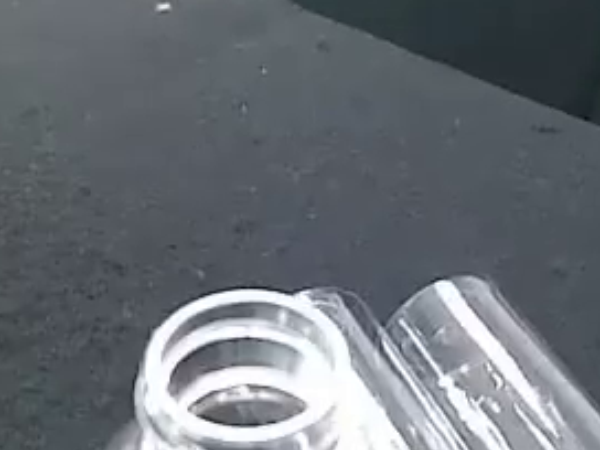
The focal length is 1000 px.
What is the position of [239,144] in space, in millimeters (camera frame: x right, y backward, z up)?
(-22, -366, 29)

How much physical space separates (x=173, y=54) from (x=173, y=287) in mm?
140

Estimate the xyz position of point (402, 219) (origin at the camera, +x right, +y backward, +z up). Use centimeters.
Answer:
(3.5, -34.2, 0.2)

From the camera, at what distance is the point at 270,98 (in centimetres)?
39.3

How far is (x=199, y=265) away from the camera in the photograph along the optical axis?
1.020 feet

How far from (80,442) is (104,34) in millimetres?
212

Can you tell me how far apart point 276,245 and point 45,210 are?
75 mm

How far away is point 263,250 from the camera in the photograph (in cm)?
32.0

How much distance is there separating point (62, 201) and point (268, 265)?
71 mm

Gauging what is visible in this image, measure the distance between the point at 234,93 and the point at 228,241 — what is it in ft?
0.291

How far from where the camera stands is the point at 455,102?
1.329 ft

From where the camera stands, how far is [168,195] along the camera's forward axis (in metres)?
0.337

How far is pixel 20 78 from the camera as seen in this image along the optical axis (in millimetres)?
381

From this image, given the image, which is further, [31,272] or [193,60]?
[193,60]

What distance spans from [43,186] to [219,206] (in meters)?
0.058

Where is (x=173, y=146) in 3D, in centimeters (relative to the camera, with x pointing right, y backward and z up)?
(-4.5, -35.9, 2.8)

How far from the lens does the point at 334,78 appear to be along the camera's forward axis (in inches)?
16.10

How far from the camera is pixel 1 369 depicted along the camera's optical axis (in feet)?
0.880

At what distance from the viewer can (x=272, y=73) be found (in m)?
0.407
